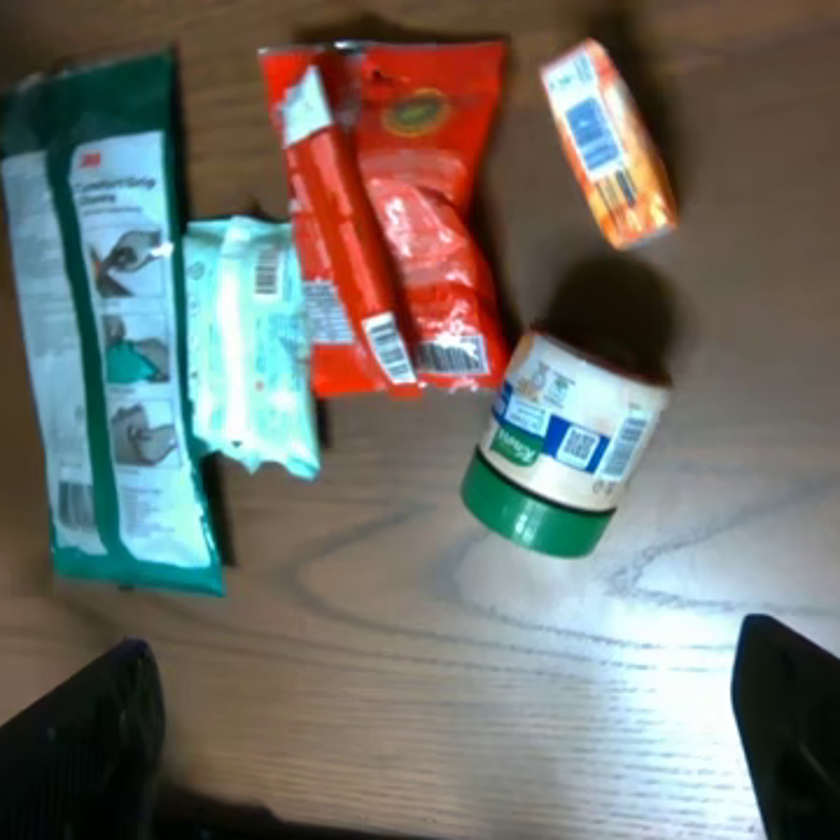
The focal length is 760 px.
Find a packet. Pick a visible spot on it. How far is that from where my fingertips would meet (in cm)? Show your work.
Where the fingertips would meet: pixel (427, 695), depth ~ 9.5 cm
Packet: pixel (87, 152), depth ~ 40.9 cm
Ahead = object depth - fingertip depth = 40.9 - 9.5 = 31.4 cm
Right of the fingertips ~ -18.5 cm
Down from the fingertips ~ -17.8 cm
Straight-line distance = sqrt(ahead**2 + right**2 + down**2) = sqrt(31.4**2 + (-18.5)**2 + (-17.8)**2) = 40.6 cm
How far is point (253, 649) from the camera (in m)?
0.458
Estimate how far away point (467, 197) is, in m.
0.337
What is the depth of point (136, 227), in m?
0.400
